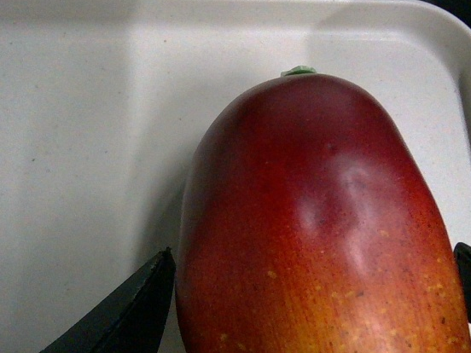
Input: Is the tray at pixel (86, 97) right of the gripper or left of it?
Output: left
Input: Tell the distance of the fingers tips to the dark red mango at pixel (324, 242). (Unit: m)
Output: 0.04
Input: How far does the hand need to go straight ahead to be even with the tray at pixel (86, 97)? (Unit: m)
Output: 0.04
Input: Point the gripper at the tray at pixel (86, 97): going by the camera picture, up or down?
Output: up
